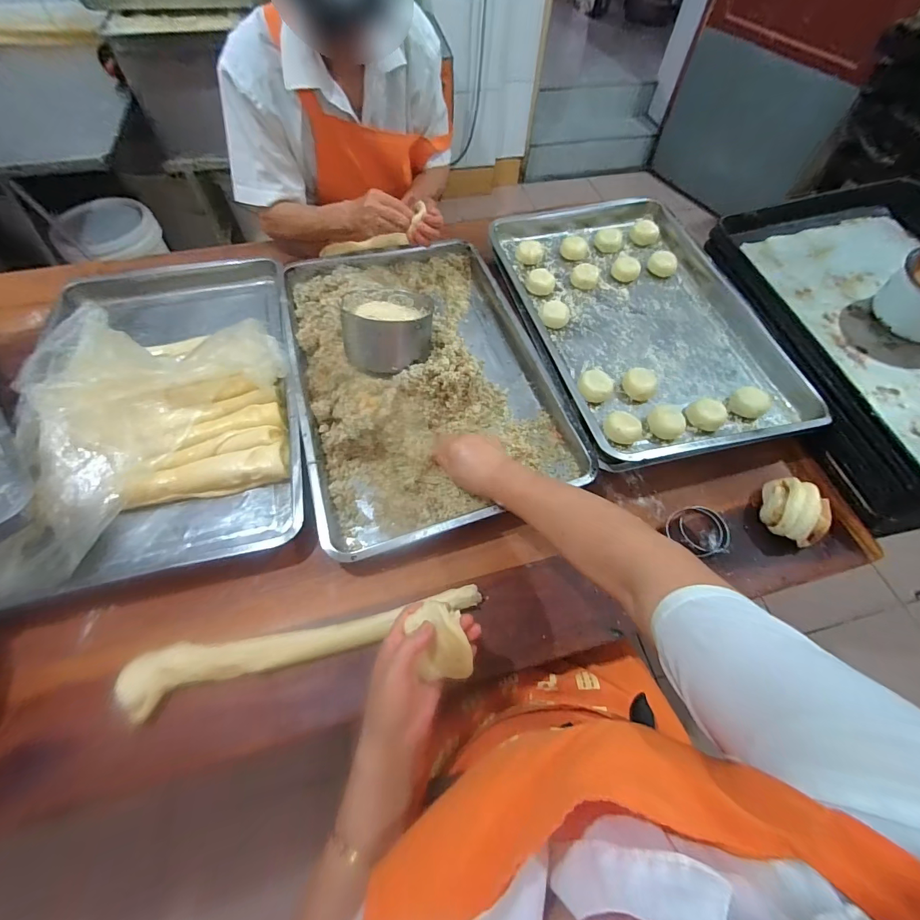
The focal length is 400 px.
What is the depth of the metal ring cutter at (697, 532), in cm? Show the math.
Edge pixels: (664, 532), (730, 532)
Real size parallel to the image plane: about 9.4 cm
Size in pixels = 730 - 664 = 66 px
Depth = focal length * real size / size in pixels = 400 * 9.4 / 66 = 57.0 cm
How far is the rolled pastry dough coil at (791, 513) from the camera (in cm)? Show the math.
Edge pixels: (758, 512), (832, 512)
Real size parallel to the image plane: about 10.5 cm
Size in pixels = 832 - 758 = 74 px
Depth = focal length * real size / size in pixels = 400 * 10.5 / 74 = 56.8 cm
